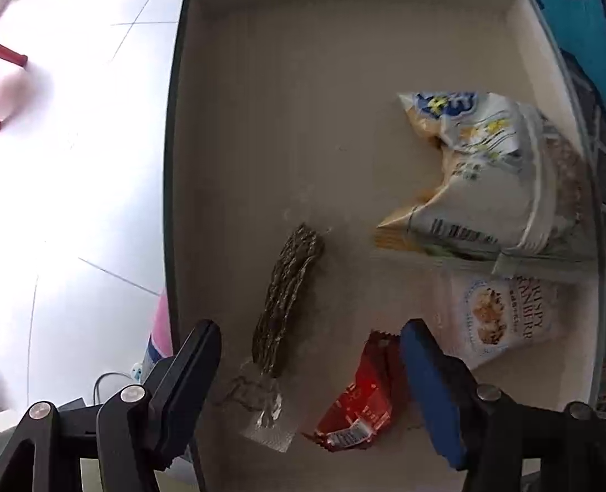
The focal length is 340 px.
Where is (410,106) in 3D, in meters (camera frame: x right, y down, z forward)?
(0.059, -0.077, 0.171)

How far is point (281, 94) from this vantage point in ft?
0.60

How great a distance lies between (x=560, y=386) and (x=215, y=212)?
9.33 inches

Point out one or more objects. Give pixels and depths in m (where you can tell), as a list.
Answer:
- red packet [357,409]: 0.152 m
- blue star [590,38]
- shallow beige box [262,82]: 0.184 m

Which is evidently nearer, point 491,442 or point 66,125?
point 491,442

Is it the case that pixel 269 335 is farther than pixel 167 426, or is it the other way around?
pixel 269 335

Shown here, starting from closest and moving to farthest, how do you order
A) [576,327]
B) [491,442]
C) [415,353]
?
[491,442] < [415,353] < [576,327]

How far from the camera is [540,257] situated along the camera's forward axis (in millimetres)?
143

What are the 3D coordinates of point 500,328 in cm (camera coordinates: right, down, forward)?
(10.2, 4.3, 15.2)

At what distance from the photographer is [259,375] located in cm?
17.3

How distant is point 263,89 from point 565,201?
17.6 centimetres

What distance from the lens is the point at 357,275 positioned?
17.3 cm

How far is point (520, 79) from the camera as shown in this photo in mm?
176

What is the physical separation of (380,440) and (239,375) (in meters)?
0.09

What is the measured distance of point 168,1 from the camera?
92.9 centimetres

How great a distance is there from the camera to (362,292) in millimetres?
173

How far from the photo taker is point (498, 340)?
0.15m

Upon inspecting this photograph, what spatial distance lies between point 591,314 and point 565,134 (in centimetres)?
11.0
